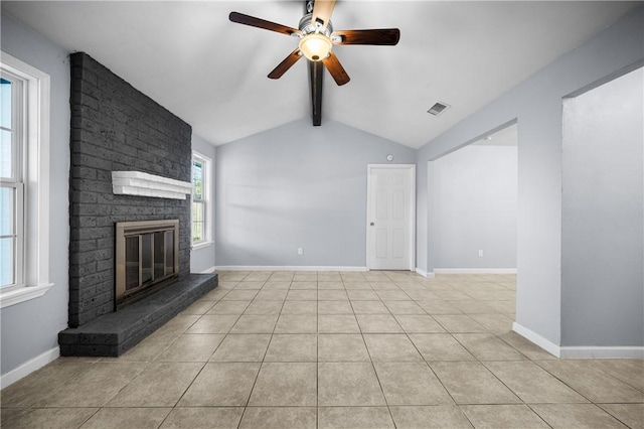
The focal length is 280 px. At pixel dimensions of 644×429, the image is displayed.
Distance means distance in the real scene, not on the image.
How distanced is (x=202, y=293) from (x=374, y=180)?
360 centimetres

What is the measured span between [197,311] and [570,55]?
4204 mm

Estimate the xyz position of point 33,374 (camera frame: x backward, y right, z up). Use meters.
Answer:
(-1.95, -2.02, -1.12)

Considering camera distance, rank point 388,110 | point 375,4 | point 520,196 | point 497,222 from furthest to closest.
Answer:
point 497,222
point 388,110
point 520,196
point 375,4

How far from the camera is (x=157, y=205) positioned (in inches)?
135

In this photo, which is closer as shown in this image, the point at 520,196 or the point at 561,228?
the point at 561,228

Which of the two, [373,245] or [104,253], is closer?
[104,253]

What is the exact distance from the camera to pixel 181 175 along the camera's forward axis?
4051 millimetres

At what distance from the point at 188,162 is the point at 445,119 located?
3806mm

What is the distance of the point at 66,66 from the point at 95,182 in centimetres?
94

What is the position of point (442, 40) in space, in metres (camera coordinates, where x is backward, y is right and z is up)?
(-2.44, 1.06, 1.52)

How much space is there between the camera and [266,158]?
5.39m

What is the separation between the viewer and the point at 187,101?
3.54 m

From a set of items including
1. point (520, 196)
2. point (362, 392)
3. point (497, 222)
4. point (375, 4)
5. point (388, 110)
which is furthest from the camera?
point (497, 222)

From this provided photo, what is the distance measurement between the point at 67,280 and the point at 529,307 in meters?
3.99

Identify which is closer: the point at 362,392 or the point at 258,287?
the point at 362,392

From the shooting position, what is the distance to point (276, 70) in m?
2.44

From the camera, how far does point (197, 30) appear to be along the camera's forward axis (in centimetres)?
236

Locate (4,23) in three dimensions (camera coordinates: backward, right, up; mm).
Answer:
(-1816, -2072, 1245)

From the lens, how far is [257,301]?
141 inches

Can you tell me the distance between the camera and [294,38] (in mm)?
2812

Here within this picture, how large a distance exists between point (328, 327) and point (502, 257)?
423 centimetres

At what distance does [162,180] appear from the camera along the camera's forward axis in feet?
10.5
